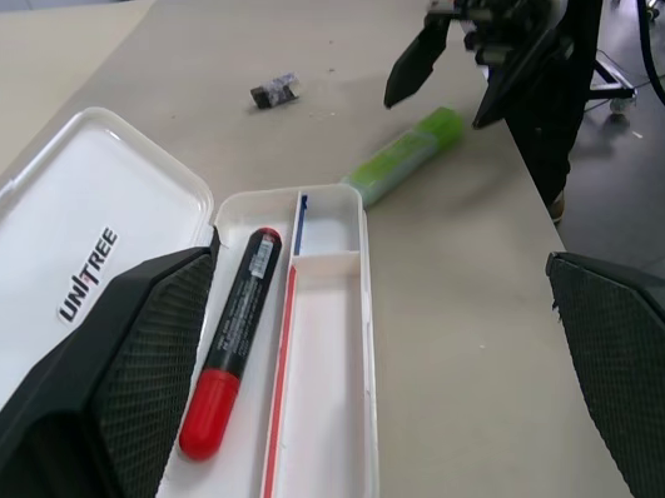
- Give me the range from the camera to the surface at x=294, y=262.
- The surface at x=294, y=262 sits about 24.8 cm away.
- I'm wondering how far the surface at x=272, y=155 is from the surface at x=435, y=110.
- It comes to 11.4 cm.
- Tell me the distance from the viewpoint to the surface at x=491, y=255.
- 24.7 cm, roughly.
